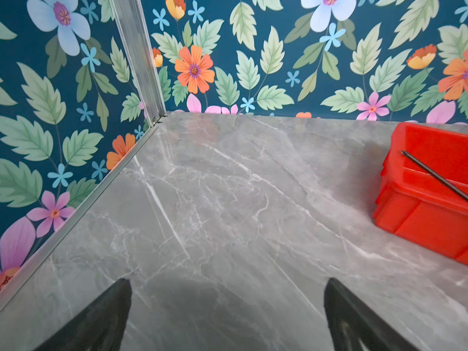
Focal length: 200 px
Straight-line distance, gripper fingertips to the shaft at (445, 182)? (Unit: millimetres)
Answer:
236 millimetres
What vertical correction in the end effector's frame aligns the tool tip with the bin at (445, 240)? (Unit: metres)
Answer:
down 0.041 metres
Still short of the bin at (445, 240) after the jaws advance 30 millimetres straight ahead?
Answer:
yes
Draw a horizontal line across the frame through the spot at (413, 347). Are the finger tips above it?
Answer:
yes
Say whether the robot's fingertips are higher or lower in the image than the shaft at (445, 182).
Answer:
lower
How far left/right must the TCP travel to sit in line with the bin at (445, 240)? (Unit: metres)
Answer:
right 0.194 metres
